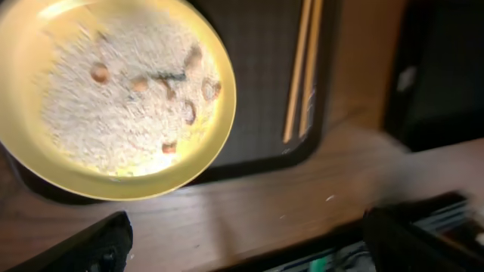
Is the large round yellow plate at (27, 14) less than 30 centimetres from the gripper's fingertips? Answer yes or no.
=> Yes
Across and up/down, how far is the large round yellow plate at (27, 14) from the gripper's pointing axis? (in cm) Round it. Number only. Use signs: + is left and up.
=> (15, 7)
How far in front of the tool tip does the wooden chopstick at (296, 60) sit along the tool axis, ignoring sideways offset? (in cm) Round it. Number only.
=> 19
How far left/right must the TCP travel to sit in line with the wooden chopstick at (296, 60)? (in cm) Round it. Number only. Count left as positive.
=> -6
